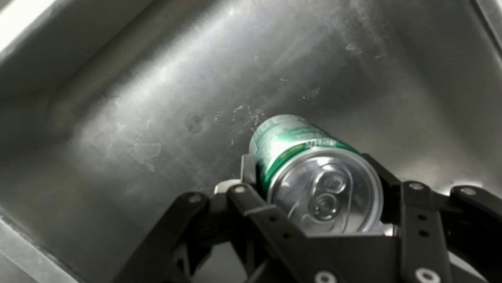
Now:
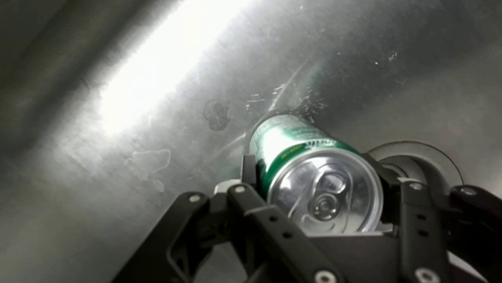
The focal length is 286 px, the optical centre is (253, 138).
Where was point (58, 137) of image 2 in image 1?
[83, 130]
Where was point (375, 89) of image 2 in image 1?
[302, 114]
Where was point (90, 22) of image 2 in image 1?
[112, 56]
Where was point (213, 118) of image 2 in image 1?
[192, 125]
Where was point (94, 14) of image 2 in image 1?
[115, 51]
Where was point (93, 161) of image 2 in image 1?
[107, 147]
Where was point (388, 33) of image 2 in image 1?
[312, 78]
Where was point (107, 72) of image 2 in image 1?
[121, 89]
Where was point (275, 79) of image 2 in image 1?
[235, 102]
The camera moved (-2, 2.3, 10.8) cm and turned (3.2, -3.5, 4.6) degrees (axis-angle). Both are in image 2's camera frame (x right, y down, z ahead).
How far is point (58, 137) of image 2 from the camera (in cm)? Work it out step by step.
In image 1: (83, 130)
Lens distortion: small
Corrected for the turn = (83, 130) rotated by (-3.2, 3.5, -4.6) degrees = (106, 159)
Disparity in x = 106 - 58 = 48 px
Pixels from centre = 106 - 253 = -147 px
Depth = (focal length · move right - pixels from centre · move ahead) / disparity = (286 · (-2) - (-147) · 10.8) / 48 = (-572 - (-1587.6)) / 48 = 1015.6 / 48 = 21.2 cm
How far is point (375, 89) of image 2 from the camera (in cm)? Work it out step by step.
In image 1: (302, 114)
Lens distortion: small
Corrected for the turn = (302, 114) rotated by (-3.2, 3.5, -4.6) degrees = (319, 125)
Disparity in x = 319 - 375 = -56 px
Pixels from centre = 319 - 253 = 66 px
Depth = (focal length · move right - pixels from centre · move ahead) / disparity = (286 · (-2) - 66 · 10.8) / (-56) = (-572 - 712.8) / (-56) = -1284.8 / (-56) = 22.9 cm
